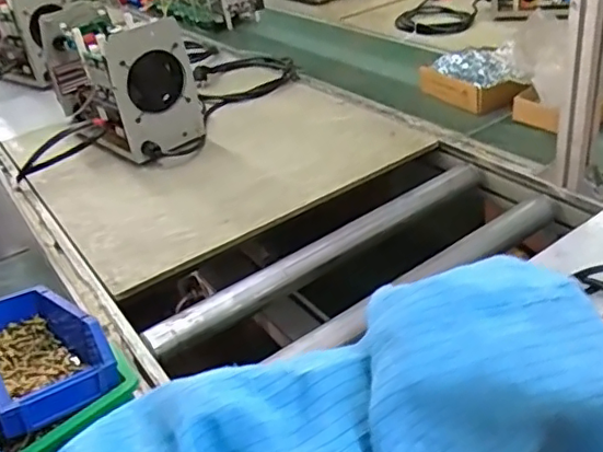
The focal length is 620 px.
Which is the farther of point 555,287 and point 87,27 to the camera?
point 87,27

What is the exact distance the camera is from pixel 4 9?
1716mm

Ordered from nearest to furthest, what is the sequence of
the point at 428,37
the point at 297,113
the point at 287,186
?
the point at 287,186, the point at 297,113, the point at 428,37

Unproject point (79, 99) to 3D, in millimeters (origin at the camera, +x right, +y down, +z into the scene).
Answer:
(-471, -271, 1338)

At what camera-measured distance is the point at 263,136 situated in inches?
49.00

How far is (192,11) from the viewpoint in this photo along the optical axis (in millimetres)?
2004

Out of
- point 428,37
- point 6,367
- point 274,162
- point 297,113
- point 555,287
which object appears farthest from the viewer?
point 428,37

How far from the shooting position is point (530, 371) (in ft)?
0.708

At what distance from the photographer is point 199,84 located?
147.6 cm

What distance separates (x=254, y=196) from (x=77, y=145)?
16.35 inches

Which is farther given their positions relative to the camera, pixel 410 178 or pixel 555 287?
pixel 410 178

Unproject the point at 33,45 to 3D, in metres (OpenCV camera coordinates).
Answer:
(-0.646, -0.438, 1.521)

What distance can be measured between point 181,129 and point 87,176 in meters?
0.201

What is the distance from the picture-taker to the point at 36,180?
1.190 metres

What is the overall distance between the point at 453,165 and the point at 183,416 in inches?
35.19

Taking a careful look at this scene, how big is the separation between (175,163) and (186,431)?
96.5 cm

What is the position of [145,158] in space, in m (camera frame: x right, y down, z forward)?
(-0.291, -0.128, 1.170)

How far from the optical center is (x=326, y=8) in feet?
6.647

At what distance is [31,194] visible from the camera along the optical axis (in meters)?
1.140

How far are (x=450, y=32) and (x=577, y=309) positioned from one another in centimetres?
159.2

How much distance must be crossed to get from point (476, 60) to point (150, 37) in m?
0.640

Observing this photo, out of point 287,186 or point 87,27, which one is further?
point 87,27

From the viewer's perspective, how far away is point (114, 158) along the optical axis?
1.217 m
